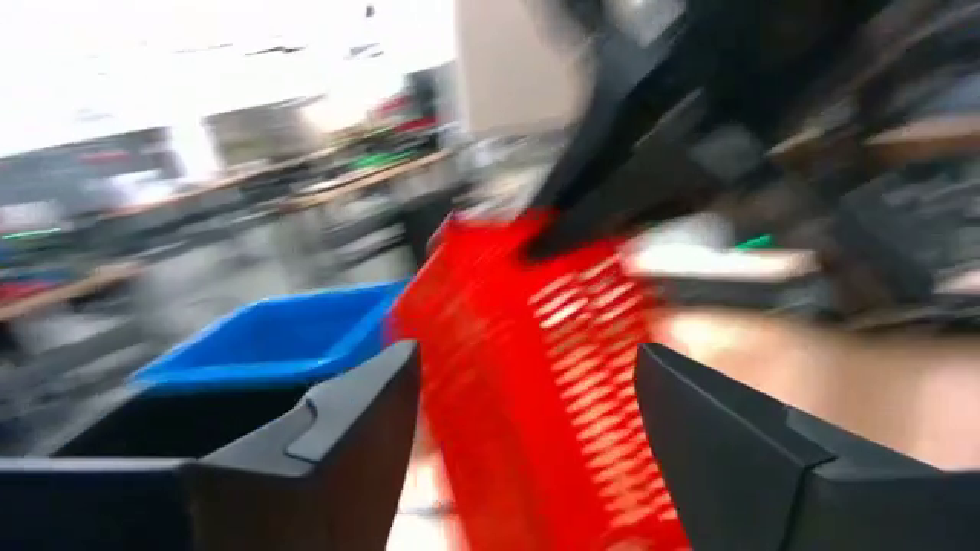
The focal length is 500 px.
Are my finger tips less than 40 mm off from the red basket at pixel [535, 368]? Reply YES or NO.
NO

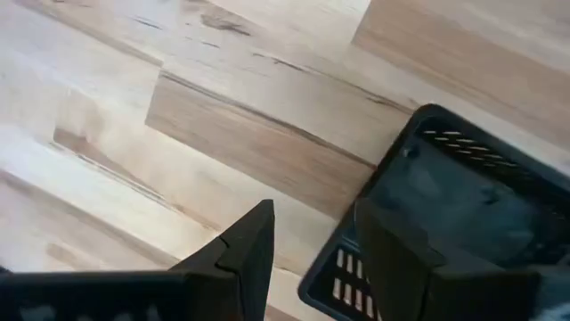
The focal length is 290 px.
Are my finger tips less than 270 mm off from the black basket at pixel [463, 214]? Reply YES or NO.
YES

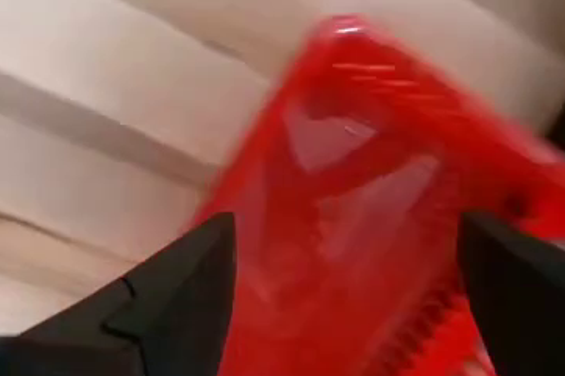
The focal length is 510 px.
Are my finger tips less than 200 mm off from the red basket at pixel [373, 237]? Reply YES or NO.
YES

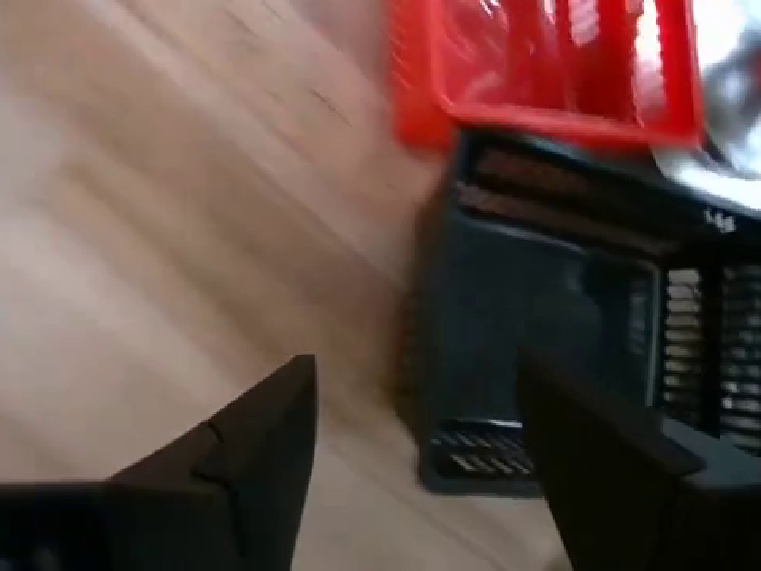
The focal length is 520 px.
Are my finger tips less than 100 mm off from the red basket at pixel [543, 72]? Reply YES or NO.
NO

